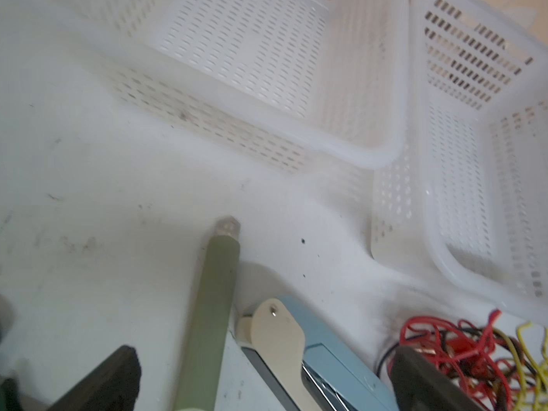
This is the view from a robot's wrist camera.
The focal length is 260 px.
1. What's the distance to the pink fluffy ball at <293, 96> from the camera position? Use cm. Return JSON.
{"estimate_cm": null}
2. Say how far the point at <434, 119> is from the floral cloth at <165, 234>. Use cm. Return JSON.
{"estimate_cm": null}
